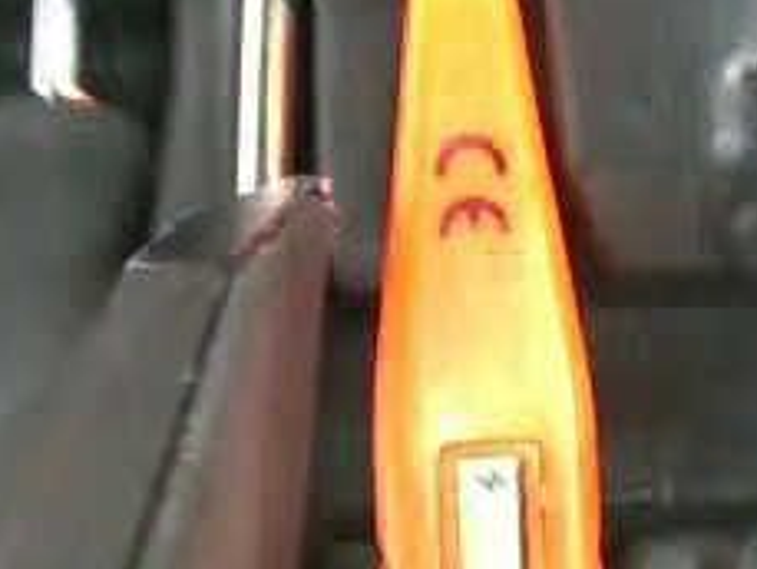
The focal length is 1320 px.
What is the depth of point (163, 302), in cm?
7.9
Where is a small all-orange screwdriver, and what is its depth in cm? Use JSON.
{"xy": [471, 514], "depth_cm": 9.9}
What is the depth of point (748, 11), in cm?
11.1
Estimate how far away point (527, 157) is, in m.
0.11
